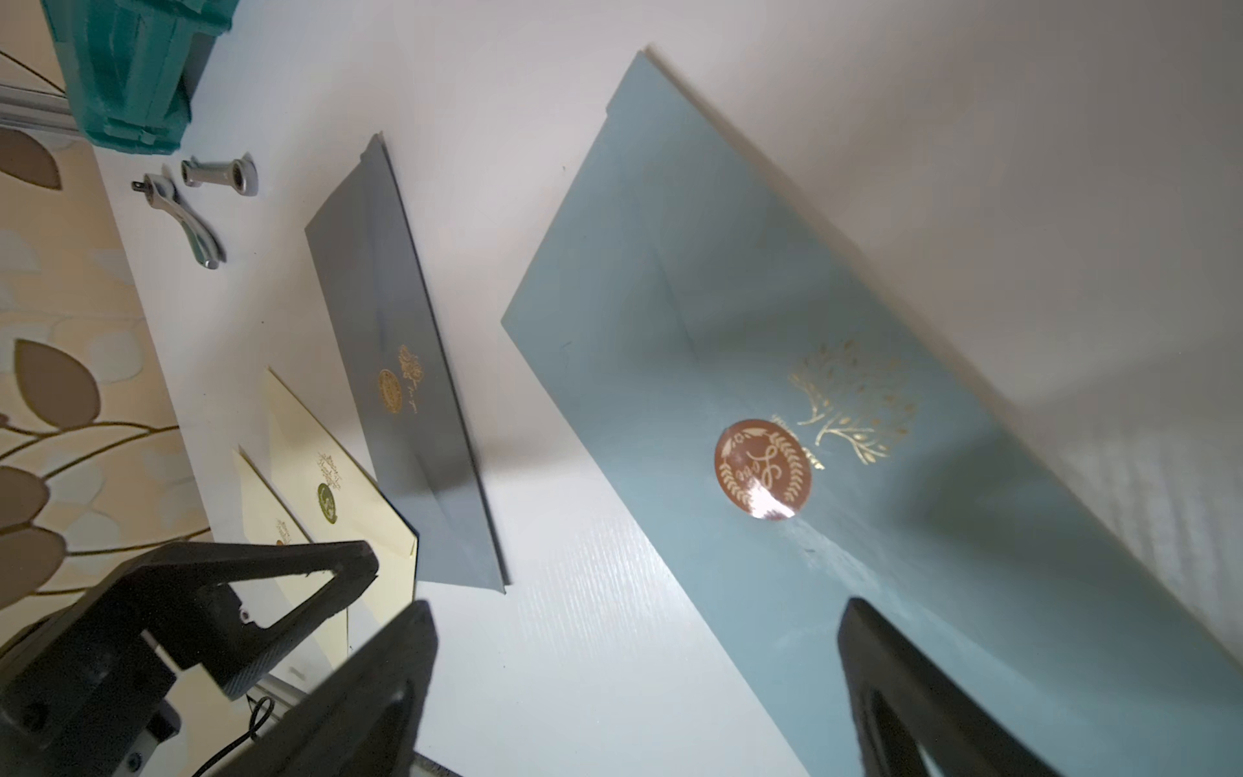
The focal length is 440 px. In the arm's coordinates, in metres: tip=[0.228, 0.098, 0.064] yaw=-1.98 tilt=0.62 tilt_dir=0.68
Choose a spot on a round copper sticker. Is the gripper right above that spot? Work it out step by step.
Round copper sticker: at (762, 467)
Spot straight below the gripper: (729, 515)
Offset right in the picture ≈ 0.010 m
Offset up in the picture ≈ 0.017 m
Picture right, in the arm's axes = (cos(yaw), sin(yaw)) = (cos(-1.98), sin(-1.98)) = (-0.398, -0.917)
Picture up, in the arm's axes = (-sin(yaw), cos(yaw)) = (0.917, -0.398)
Move = offset right × picture right + offset up × picture up = 0.010 × (-0.398, -0.917) + 0.017 × (0.917, -0.398) = (0.012, -0.016) m
Target = tip + move = (0.228, 0.098) + (0.012, -0.016) = (0.240, 0.082) m
Distance to move = √(0.012² + (-0.016)²) = 0.02000 m
Lined up (within 0.02 m)? 0.02000 ≥ 0.02, so no
